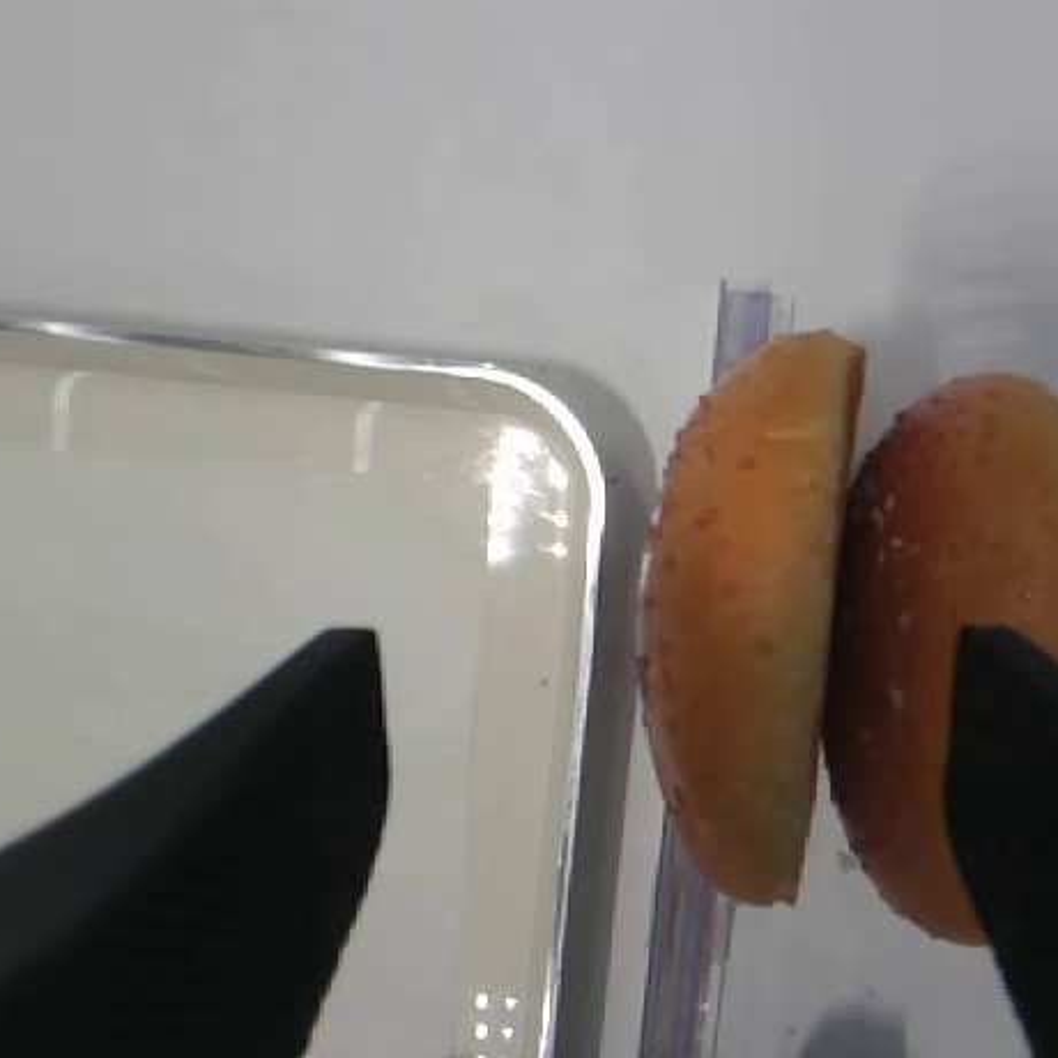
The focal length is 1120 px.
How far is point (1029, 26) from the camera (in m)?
0.24
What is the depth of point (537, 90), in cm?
25.5
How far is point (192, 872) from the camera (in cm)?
7.6
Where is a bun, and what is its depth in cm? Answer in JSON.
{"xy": [741, 557], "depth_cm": 14.9}
